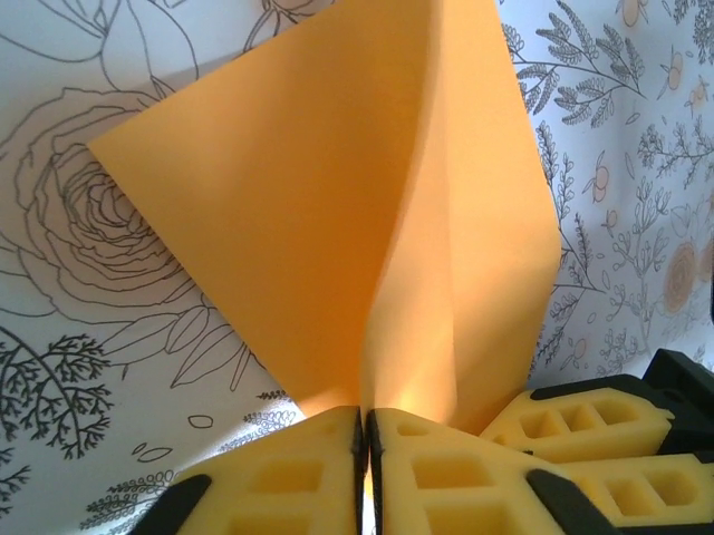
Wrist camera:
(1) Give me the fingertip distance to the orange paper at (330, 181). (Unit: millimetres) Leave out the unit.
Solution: 54
